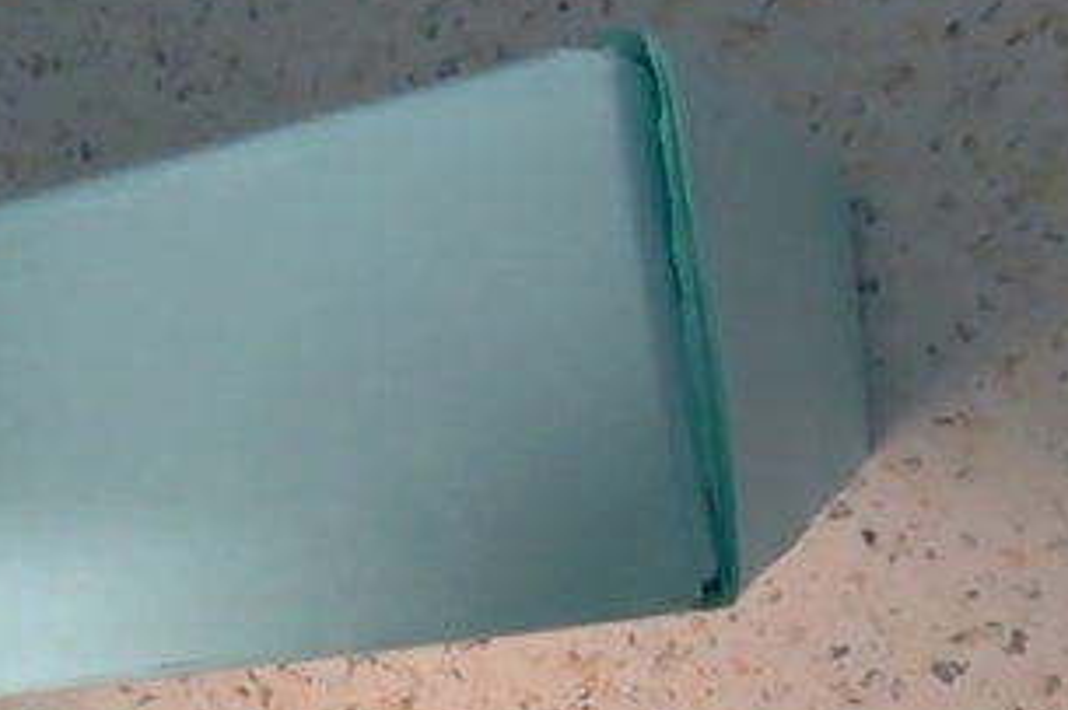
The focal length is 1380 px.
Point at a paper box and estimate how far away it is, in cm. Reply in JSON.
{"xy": [110, 445], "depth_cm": 10.9}
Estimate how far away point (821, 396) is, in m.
0.15
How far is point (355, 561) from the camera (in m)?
0.10
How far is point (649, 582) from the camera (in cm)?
9.6
